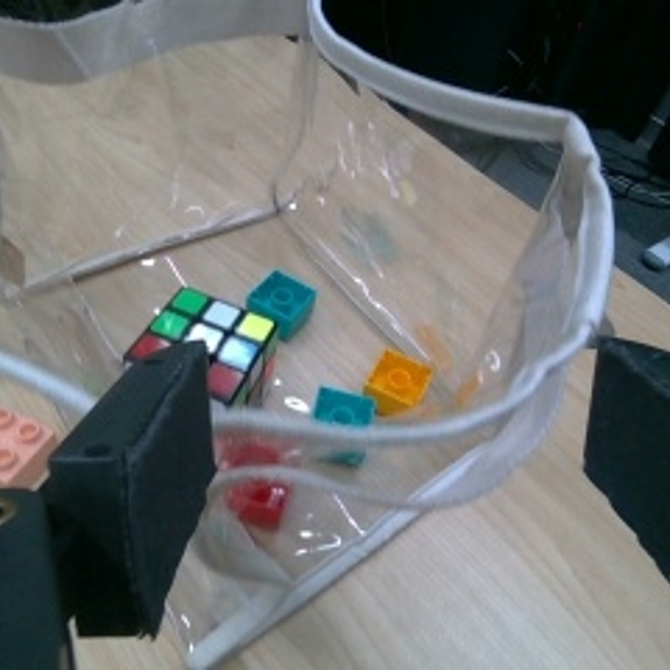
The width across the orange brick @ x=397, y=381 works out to 34 mm.
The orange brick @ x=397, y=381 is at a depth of 353 mm.
